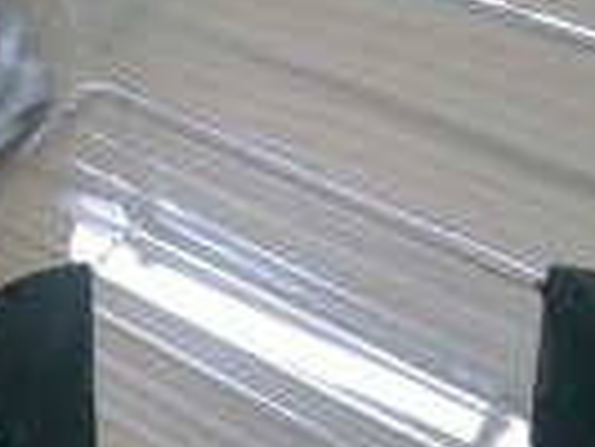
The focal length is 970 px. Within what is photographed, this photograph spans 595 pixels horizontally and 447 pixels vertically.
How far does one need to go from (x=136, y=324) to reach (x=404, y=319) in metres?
0.065

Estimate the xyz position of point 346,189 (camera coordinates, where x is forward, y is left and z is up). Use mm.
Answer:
(255, -12, 8)

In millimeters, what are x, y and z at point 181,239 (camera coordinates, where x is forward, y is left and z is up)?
(249, 30, -4)

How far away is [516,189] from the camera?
251mm

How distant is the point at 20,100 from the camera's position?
26.7 cm

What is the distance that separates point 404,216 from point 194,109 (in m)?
0.069

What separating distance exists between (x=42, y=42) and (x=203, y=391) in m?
0.129

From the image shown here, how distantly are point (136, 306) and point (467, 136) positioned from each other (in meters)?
0.098

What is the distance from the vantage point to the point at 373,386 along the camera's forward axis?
22.2cm

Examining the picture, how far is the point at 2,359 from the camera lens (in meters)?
0.082

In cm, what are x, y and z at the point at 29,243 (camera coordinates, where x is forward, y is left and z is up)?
(25.3, 7.1, -0.5)

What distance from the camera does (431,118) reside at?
26.6 centimetres

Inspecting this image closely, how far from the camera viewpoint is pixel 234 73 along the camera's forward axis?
0.921 ft

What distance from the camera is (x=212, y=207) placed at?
255 millimetres

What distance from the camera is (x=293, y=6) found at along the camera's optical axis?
0.295 metres

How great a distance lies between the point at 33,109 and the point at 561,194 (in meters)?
0.146

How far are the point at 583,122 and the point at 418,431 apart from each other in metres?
0.098

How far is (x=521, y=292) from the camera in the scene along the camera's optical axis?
9.21 inches
